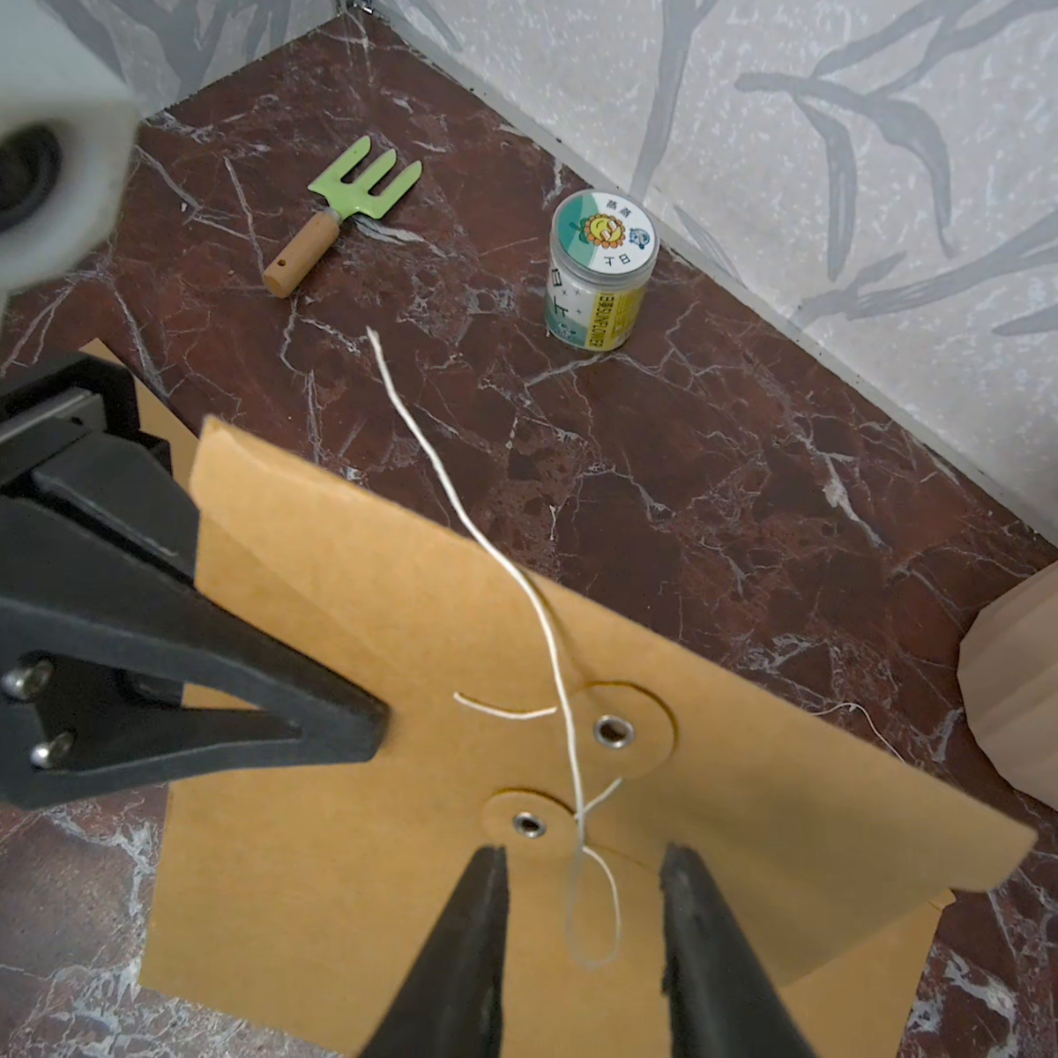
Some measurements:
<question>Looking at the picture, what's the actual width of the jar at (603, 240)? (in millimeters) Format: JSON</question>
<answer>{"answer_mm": 76}</answer>
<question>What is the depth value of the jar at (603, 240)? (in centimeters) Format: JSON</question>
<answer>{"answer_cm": 45.1}</answer>
